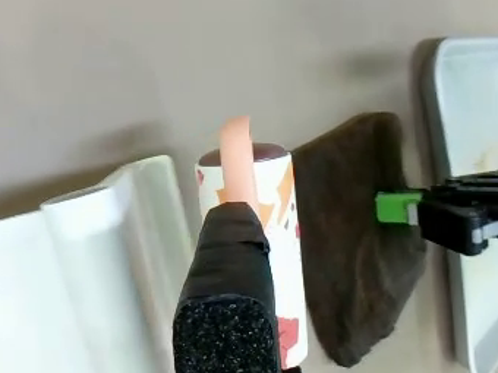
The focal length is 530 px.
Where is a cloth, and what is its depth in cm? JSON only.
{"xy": [363, 265], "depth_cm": 38.6}
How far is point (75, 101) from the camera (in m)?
0.257
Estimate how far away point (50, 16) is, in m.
0.245
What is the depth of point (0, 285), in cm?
19.8
